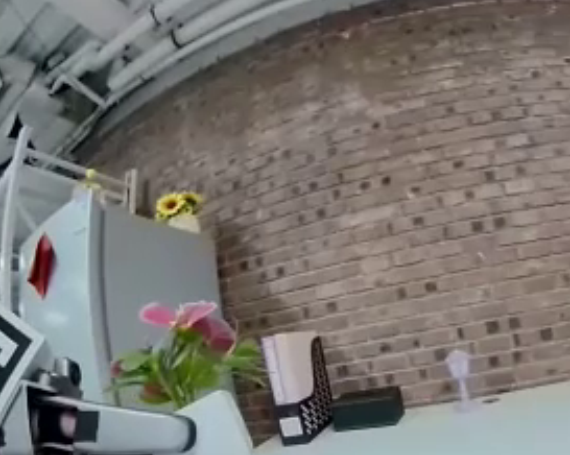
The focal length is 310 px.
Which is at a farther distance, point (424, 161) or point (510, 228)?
point (424, 161)

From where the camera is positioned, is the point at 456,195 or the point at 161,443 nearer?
the point at 161,443

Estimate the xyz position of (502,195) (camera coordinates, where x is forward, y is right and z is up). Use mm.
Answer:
(914, 699, 152)

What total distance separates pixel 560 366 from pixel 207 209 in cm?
155.5

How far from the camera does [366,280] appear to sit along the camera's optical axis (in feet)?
3.548

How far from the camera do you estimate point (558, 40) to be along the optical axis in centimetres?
96.2

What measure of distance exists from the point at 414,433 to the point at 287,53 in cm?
168.2

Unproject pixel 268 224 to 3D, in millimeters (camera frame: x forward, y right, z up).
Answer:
(1353, -66, 12)

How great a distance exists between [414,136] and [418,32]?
0.542 m

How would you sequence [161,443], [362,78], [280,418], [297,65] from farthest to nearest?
[297,65], [362,78], [280,418], [161,443]

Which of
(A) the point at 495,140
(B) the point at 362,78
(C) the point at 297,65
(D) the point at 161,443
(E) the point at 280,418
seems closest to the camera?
(D) the point at 161,443

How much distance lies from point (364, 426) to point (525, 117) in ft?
4.004

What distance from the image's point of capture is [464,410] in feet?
2.244

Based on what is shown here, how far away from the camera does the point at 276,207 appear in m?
1.352

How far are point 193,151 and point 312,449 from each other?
143.3cm

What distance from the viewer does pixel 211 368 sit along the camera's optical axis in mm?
261

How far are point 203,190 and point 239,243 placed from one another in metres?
0.344

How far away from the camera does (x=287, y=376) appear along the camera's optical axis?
87.6cm

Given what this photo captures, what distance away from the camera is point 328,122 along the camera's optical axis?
134.1 centimetres

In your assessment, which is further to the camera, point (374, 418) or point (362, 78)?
point (362, 78)

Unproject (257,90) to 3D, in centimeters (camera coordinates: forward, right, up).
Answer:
(159.6, -15.3, 63.3)

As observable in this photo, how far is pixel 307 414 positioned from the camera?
85.7cm

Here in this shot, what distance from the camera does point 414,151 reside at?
3.678 ft
